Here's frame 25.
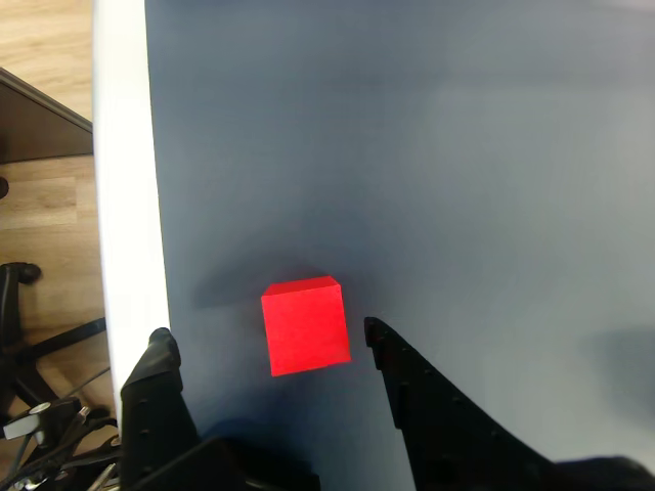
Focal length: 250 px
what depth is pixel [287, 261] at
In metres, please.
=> Its depth is about 0.179 m.
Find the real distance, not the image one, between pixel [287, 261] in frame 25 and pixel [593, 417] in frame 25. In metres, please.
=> approx 0.264 m
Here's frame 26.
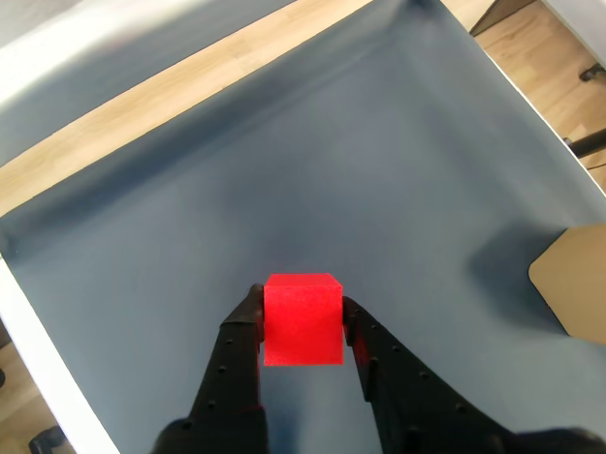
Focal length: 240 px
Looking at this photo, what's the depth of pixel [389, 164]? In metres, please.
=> About 0.256 m.
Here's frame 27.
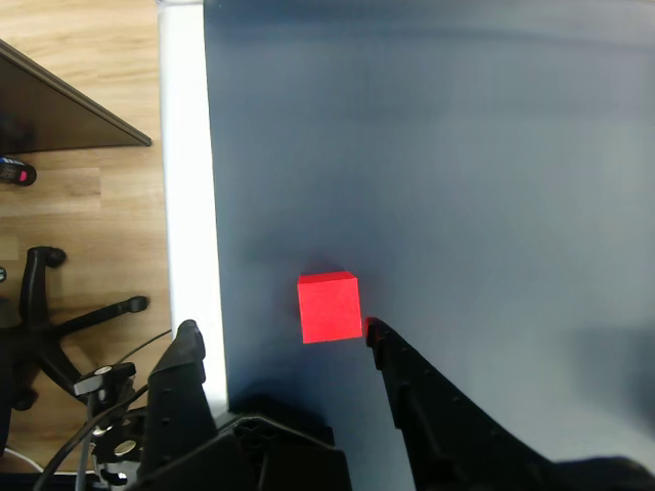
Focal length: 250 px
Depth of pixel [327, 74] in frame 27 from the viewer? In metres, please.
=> It's roughly 0.206 m from the lens.
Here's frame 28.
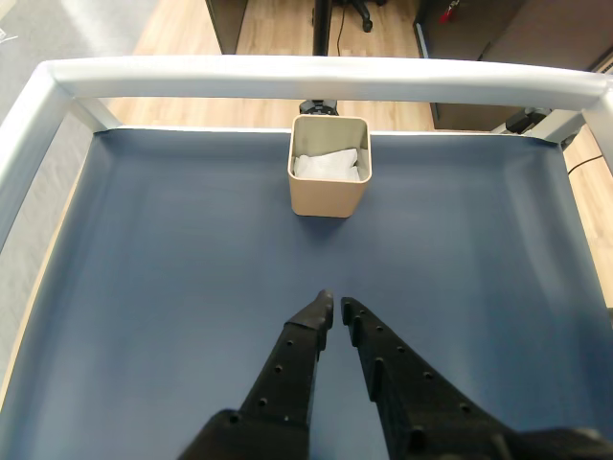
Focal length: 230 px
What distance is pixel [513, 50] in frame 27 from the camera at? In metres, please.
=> The depth is 0.207 m.
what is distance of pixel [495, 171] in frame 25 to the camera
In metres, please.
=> 0.182 m or so.
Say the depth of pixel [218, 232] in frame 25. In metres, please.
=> The depth is 0.177 m.
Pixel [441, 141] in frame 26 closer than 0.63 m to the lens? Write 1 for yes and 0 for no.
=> 1
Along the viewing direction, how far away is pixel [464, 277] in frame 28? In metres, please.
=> Roughly 0.207 m.
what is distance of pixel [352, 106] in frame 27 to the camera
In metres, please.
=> About 0.207 m from the camera.
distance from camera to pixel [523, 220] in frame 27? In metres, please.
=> About 0.214 m.
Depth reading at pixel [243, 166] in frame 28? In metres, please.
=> I'd estimate 0.235 m.
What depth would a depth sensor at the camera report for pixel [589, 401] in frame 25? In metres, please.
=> 0.188 m, roughly.
